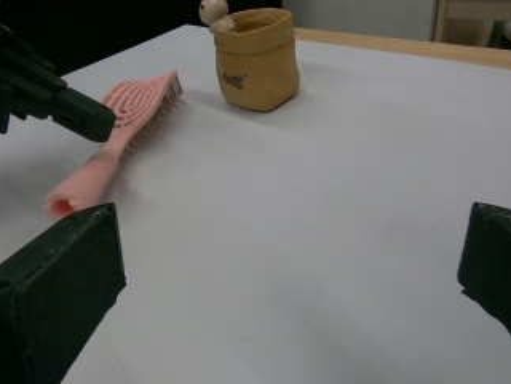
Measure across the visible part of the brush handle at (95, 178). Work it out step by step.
True size ≈ 6.9 cm
Edges: (51, 216), (119, 158)
Size in the image = √((119 - 51)² + (216 - 158)²) = 89 px
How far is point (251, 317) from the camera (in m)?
0.177
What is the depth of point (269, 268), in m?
0.198
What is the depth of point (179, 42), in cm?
58.5
